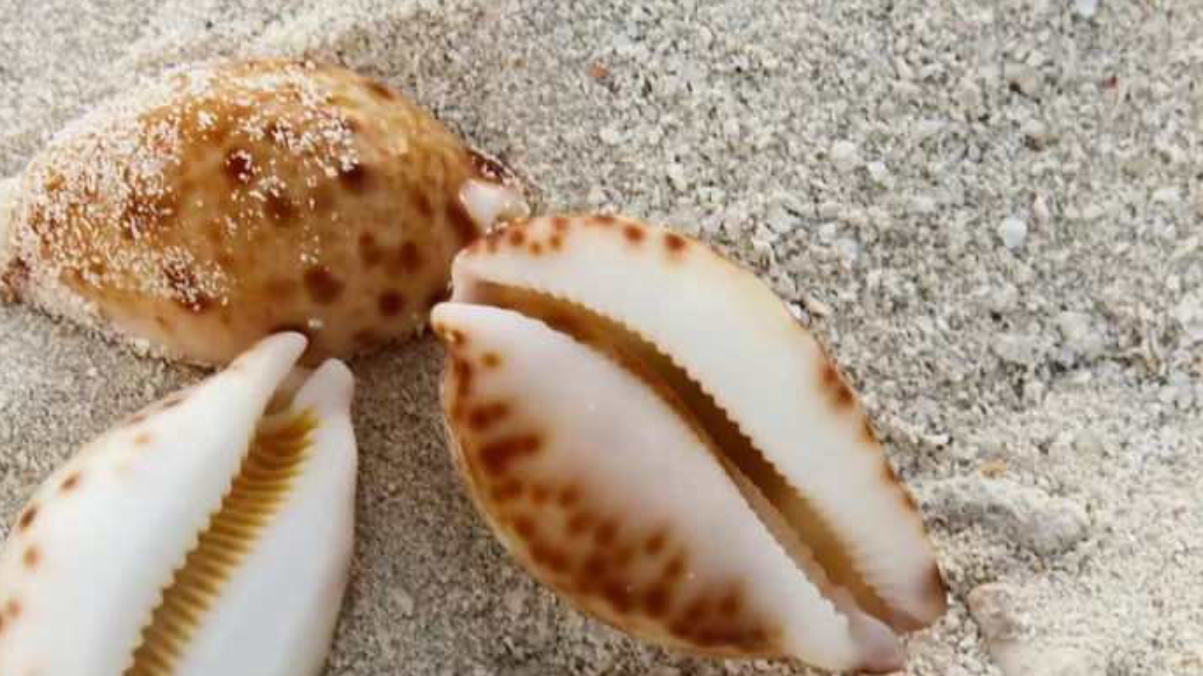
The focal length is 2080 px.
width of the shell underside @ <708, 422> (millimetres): 21
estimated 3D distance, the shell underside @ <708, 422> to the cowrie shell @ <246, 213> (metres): 0.03
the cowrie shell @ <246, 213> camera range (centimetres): 12
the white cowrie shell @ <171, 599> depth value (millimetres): 122
